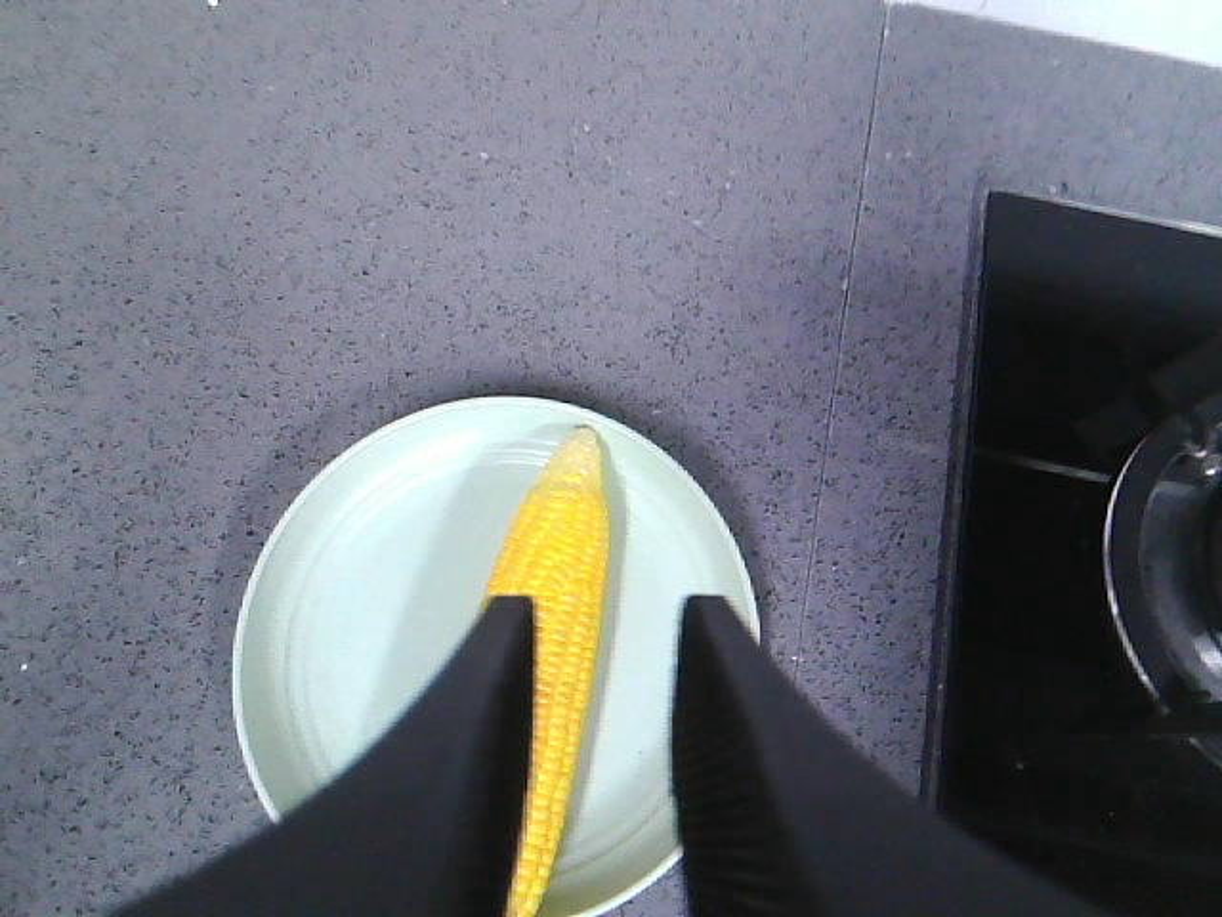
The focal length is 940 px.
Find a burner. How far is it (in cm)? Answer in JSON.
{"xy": [1165, 511], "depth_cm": 39.7}
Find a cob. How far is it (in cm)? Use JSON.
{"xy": [554, 554], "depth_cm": 35.0}
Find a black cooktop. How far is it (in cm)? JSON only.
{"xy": [1058, 759], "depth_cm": 37.2}
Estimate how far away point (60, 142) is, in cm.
44.6
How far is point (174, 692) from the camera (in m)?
0.368
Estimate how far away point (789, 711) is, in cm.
8.8
